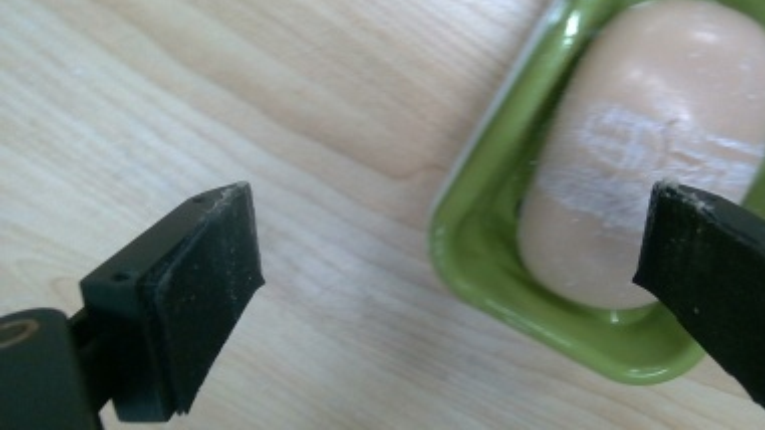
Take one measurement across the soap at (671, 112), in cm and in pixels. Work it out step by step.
Real span ≈ 9.3 cm
Edges: (583, 303), (721, 4)
Span in the image = sqrt((721 - 583)^2 + (303 - 4)^2) = 329 px
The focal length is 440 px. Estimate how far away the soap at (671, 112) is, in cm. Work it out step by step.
Depth = focal length * real span / span in the image = 440 * 9.3 / 329 = 12.4 cm
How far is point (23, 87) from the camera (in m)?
0.159
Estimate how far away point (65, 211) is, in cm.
17.2
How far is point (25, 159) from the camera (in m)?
0.168
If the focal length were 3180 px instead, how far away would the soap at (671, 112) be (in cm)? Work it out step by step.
Depth = focal length * real span / span in the image = 3180 * 9.3 / 329 = 89.9 cm
